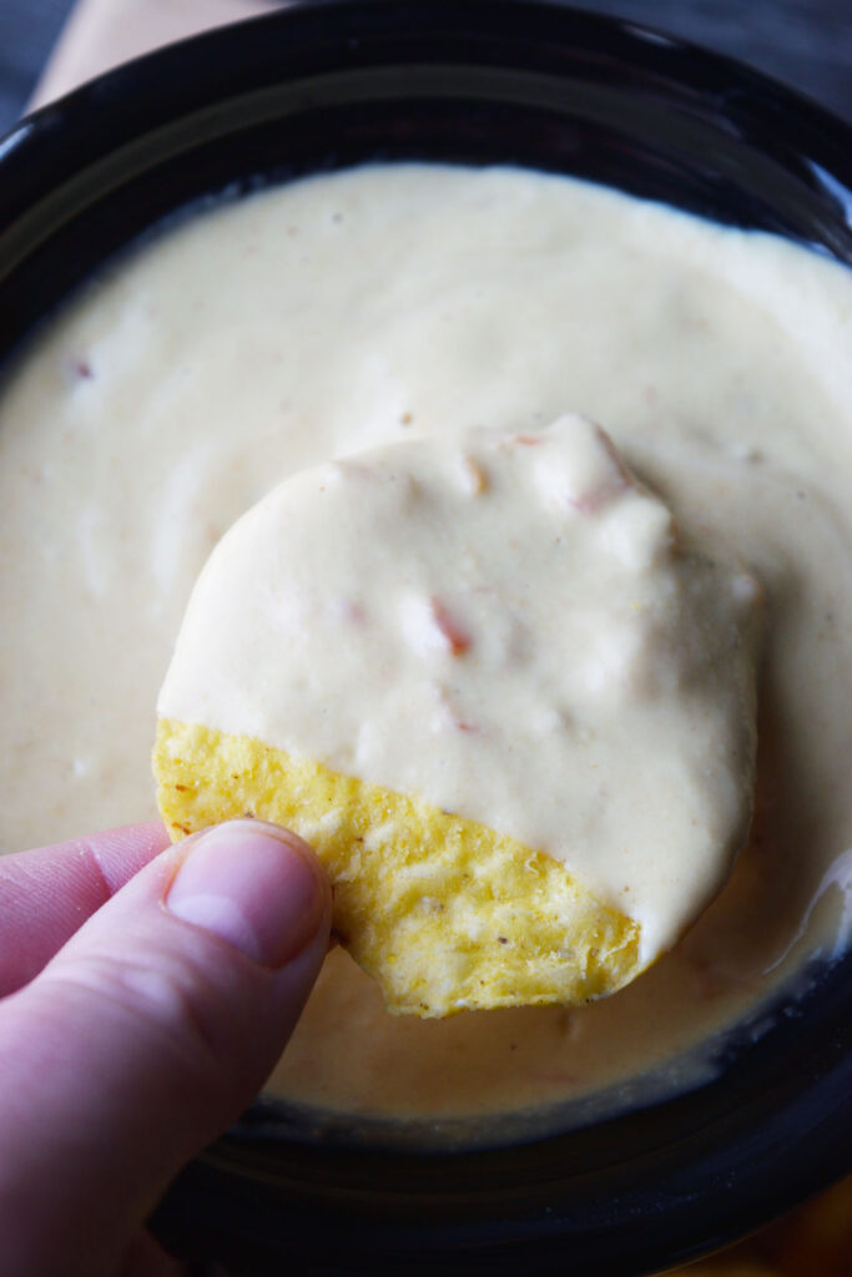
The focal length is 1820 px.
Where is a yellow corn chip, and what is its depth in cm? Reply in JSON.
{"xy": [411, 881], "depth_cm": 18.2}
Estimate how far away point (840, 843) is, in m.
0.20
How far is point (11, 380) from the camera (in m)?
0.22
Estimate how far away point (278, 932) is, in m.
0.17
